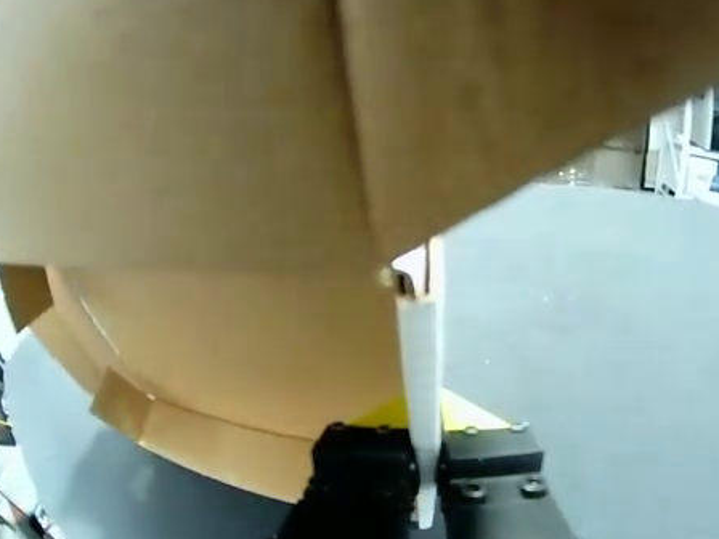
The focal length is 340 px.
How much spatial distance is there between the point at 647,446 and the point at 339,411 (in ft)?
0.556

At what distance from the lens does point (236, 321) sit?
115 mm

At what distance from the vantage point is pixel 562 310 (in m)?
0.232

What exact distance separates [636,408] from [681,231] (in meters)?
0.323

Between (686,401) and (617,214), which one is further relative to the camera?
(617,214)

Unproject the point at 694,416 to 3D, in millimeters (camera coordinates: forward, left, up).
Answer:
(112, -197, -95)

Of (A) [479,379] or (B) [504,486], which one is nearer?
(B) [504,486]

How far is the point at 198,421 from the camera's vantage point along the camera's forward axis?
174mm

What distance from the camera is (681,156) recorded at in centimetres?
161.6

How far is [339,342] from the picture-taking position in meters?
0.106

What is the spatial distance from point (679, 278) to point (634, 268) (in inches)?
2.11

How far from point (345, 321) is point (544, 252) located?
289 mm

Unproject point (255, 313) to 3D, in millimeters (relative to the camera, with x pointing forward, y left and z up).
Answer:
(110, 35, -15)

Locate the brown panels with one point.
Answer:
(289, 92)

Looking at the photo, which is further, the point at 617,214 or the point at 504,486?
the point at 617,214

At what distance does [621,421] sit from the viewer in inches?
5.35

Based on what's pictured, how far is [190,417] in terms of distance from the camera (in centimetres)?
17.6

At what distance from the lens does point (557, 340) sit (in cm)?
20.7
